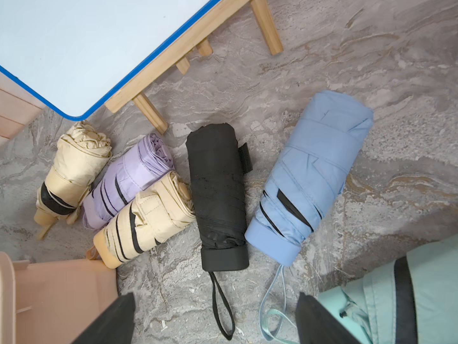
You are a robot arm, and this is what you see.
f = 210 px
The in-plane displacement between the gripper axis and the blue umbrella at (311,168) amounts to 3.3 inches to the right and 0.5 inches up.
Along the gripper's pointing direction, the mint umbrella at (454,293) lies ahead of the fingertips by 1.6 inches.
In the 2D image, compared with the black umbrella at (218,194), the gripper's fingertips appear lower.
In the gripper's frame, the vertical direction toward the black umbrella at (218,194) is down.
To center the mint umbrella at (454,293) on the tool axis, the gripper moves 6.4 inches to the right and 1.6 inches down.
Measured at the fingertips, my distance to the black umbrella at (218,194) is 5.7 inches.
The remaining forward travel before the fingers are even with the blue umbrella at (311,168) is 4.7 inches.
